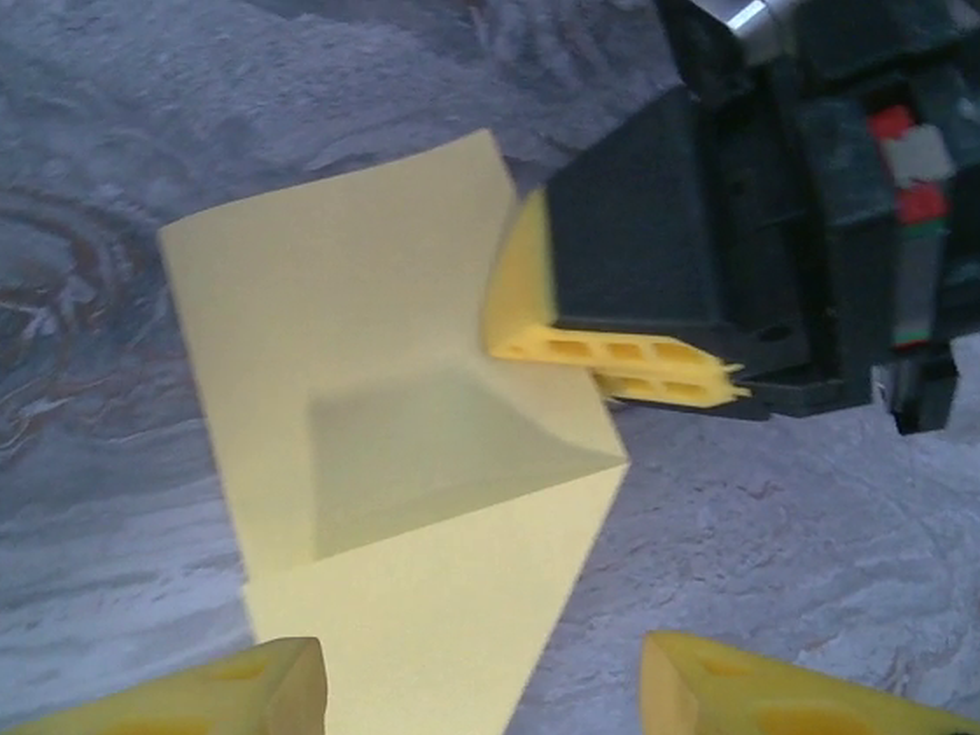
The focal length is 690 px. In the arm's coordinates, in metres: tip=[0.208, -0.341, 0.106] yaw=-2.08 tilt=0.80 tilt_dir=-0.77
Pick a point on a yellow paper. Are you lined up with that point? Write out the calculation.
Yellow paper: at (419, 483)
Spot straight below the gripper: (397, 658)
Gap right in the picture ≈ 0.004 m
Gap up in the picture ≈ 0.041 m
Picture right, in the arm's axes = (cos(yaw), sin(yaw)) = (cos(-2.08), sin(-2.08)) = (-0.487, -0.873)
Picture up, in the arm's axes = (-sin(yaw), cos(yaw)) = (0.873, -0.487)
Move = gap right × picture right + gap up × picture up = 0.004 × (-0.487, -0.873) + 0.041 × (0.873, -0.487) = (0.034, -0.023) m
New position = tip + move = (0.208, -0.341) + (0.034, -0.023) = (0.242, -0.364) m
Distance to move = √(0.034² + (-0.023)²) = 0.041 m
Lined up (within 0.02 m)? 0.041 ≥ 0.02, so no
